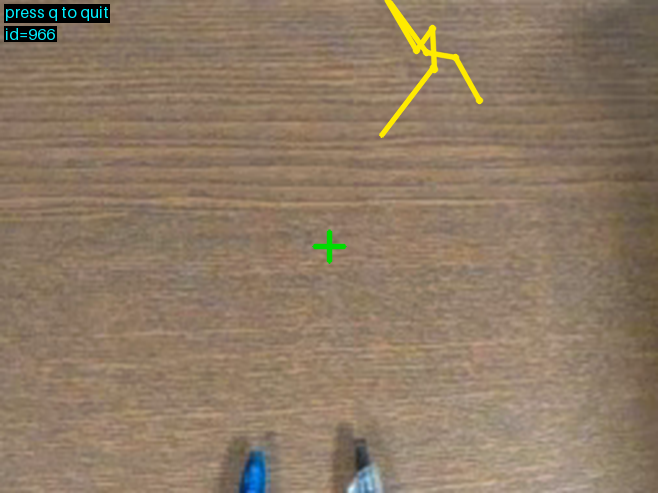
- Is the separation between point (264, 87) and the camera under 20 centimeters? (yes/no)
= No.
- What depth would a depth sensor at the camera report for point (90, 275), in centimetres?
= 31.1
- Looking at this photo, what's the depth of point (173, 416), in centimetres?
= 30.3
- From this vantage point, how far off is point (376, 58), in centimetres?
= 33.5
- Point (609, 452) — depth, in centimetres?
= 30.9
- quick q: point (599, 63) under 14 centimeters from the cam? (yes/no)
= No.
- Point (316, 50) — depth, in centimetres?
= 33.4
